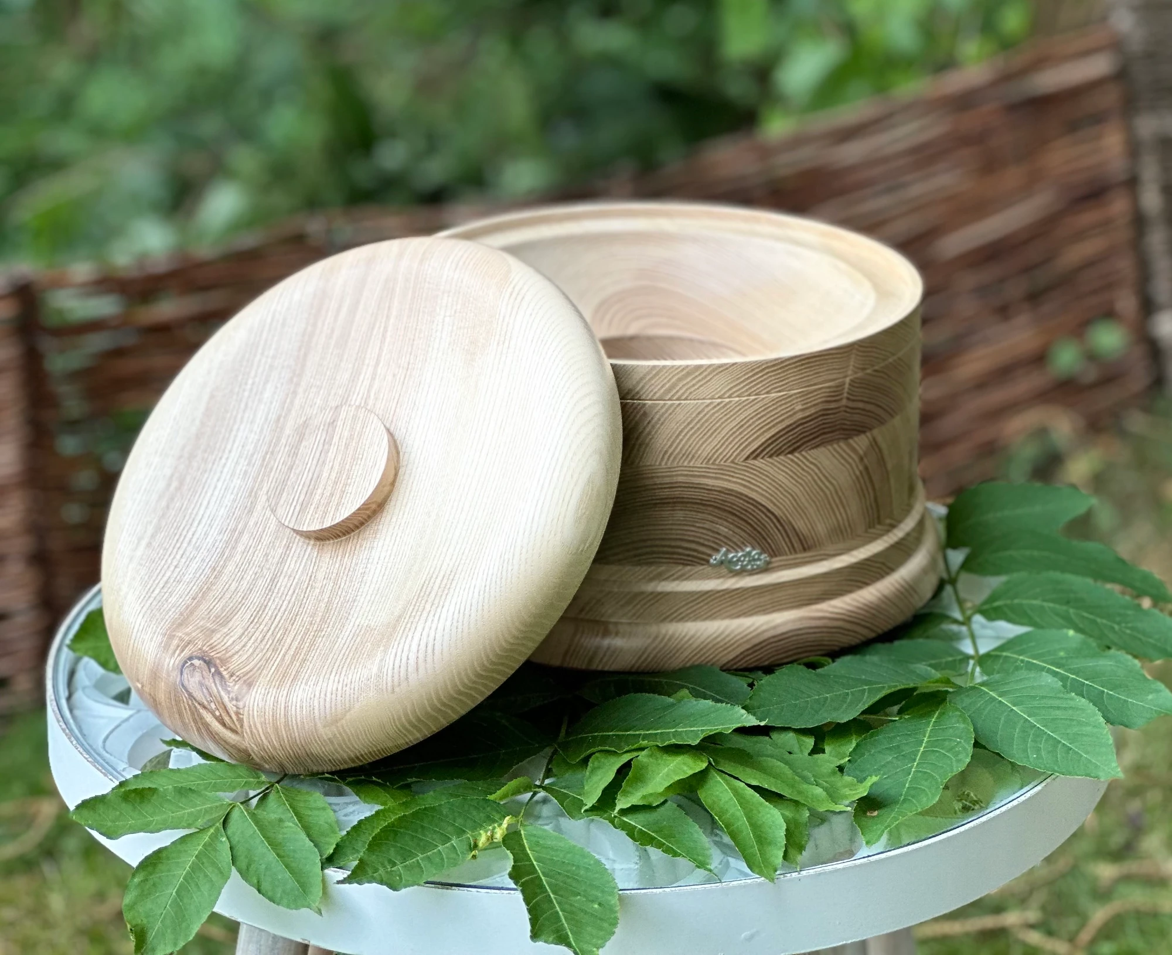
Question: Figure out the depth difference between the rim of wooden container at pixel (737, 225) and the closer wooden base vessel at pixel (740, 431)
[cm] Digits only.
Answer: 20.1

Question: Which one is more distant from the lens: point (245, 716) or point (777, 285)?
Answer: point (777, 285)

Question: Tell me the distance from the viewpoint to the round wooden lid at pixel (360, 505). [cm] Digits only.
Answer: 77.0

